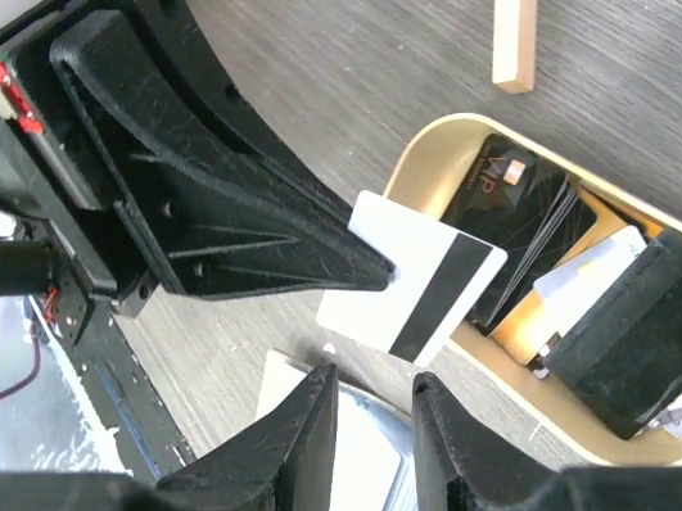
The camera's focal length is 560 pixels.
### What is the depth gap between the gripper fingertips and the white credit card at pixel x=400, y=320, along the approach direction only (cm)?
Approximately 6.3 cm

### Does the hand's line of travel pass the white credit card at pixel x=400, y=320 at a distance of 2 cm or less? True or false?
False

